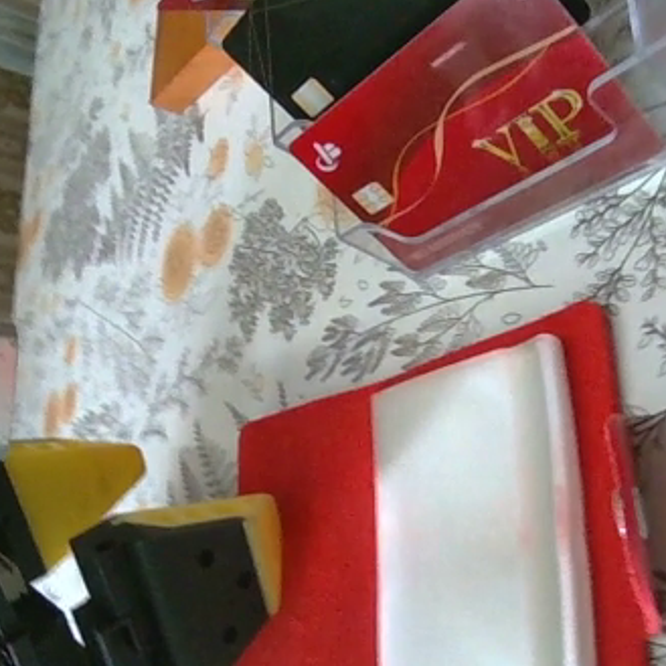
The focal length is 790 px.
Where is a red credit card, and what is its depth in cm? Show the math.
Location: (484, 102)
Edge pixels: (402, 48), (536, 211)
Span in the image = √((536 − 402)² + (211 − 48)²) = 211 px
Actual span ≈ 5.3 cm
Distance from the camera = focal length × actual span / span in the image = 790 × 5.3 / 211 = 19.8 cm
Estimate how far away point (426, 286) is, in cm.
24.3
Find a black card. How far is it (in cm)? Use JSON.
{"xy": [341, 7], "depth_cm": 19.3}
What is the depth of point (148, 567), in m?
0.220
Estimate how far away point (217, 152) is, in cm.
38.0
